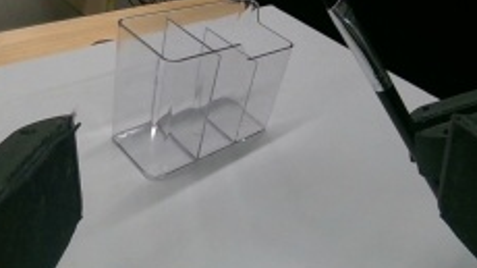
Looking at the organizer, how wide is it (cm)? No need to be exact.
13 cm

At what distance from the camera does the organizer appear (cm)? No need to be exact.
28 cm

